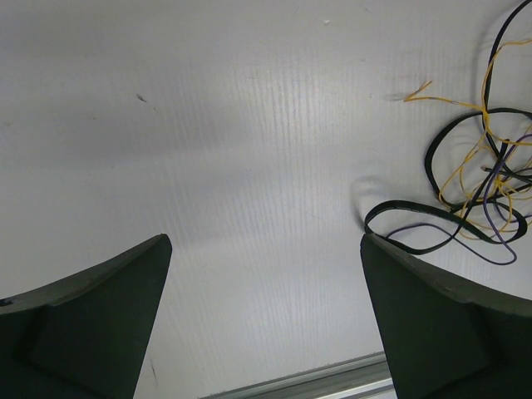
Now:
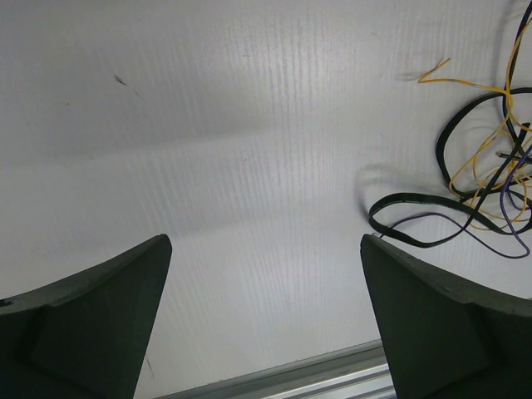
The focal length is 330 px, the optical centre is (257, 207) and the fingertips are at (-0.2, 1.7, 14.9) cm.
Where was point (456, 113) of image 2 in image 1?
[441, 130]
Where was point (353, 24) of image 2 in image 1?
[345, 52]
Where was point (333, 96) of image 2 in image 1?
[329, 113]
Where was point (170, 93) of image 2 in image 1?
[184, 109]
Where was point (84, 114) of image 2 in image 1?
[108, 127]
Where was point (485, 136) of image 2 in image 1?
[468, 150]
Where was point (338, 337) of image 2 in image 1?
[339, 344]
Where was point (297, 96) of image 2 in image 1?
[296, 113]
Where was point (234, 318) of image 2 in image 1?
[237, 325]
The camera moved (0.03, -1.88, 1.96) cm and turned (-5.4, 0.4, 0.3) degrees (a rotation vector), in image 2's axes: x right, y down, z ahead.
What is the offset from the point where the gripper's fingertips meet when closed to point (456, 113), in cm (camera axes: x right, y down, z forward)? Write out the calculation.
Same point in image 1: (441, 130)
Lens distortion: small
Without the rotation = (441, 130) rotated by (5.4, -0.4, -0.3) degrees = (442, 96)
Parallax in y = 96 - 113 = -17 px
Pixels from centre = 96 - 207 = -111 px
Depth = (focal length × move down - pixels from centre × move ahead) / parallax = (330 × (-1.88) - (-111) × 1.96) / (-17) = (-620.4 - (-217.56)) / (-17) = -402.84 / (-17) = 23.7 cm
Right of the camera ≈ 14.9 cm
Down from the camera ≈ -6.9 cm
Offset = (right, down, depth) - fingertips = (14.9, -6.9, 23.7) - (-0.2, 1.7, 14.9) = (15.1, -8.6, 8.8) cm
Would closing now pinch that exact spot? no
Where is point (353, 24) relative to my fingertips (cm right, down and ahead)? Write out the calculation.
Same point in image 1: (345, 52)
Lens distortion: too large to triangulate
Depth by eye ≈ 20.1 cm
Right of the camera ≈ 6.1 cm
Down from the camera ≈ -11.4 cm
Offset = (right, down, depth) - fingertips = (6.1, -11.4, 20.1) - (-0.2, 1.7, 14.9) = (6.3, -13.1, 5.2) cm
Would closing now pinch that exact spot? no
